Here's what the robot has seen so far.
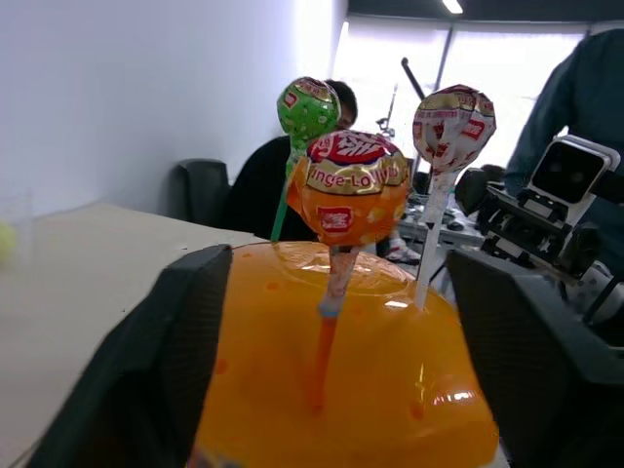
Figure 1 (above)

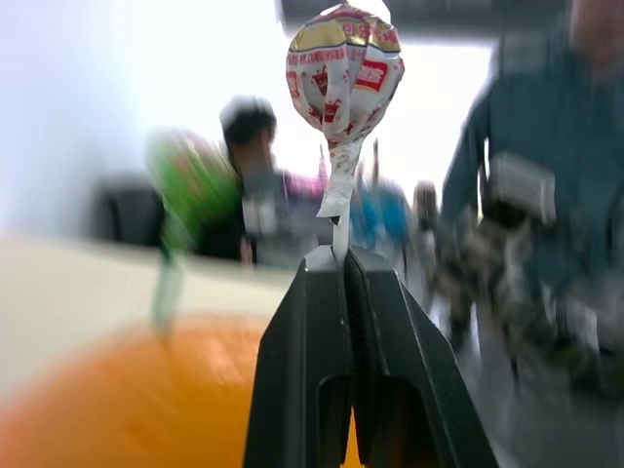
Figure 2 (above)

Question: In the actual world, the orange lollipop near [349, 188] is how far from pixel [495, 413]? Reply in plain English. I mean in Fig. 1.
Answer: 0.066 m

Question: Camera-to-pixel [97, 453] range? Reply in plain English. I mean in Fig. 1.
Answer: It's roughly 0.056 m from the lens.

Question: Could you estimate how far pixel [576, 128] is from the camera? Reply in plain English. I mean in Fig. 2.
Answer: Close to 0.835 m.

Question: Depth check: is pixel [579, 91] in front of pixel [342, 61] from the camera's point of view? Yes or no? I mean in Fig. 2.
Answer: no

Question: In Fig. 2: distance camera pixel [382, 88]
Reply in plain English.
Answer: Pixel [382, 88] sits about 0.105 m away.

